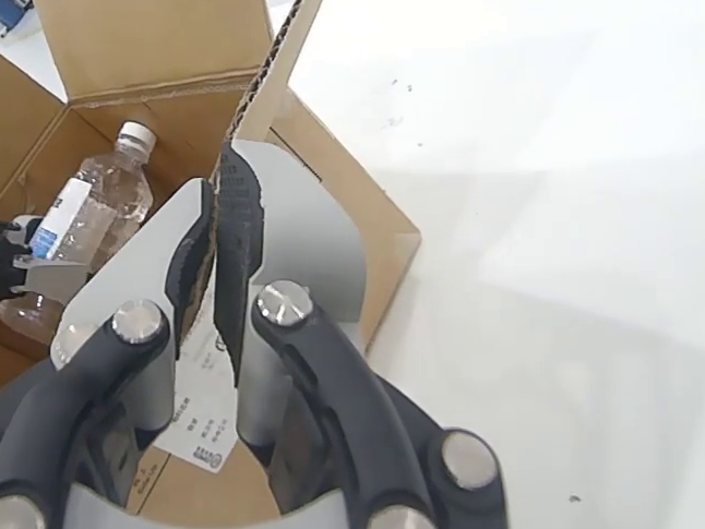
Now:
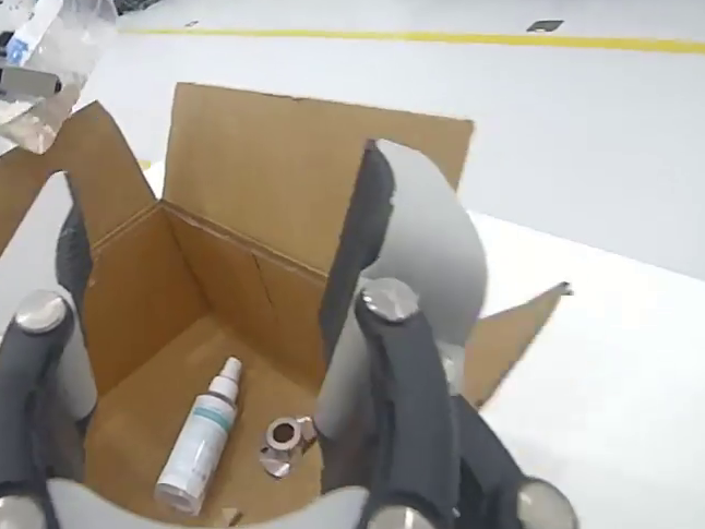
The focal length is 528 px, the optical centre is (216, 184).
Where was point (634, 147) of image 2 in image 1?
out of view
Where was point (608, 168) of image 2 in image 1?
out of view
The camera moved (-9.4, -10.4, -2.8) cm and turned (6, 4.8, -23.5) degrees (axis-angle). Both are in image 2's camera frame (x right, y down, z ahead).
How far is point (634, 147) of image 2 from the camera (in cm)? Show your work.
In image 1: out of view, so can't triangulate
Depth by eye ≈ 145.6 cm
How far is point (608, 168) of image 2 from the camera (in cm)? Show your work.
In image 1: out of view, so can't triangulate
Depth by eye ≈ 142.8 cm
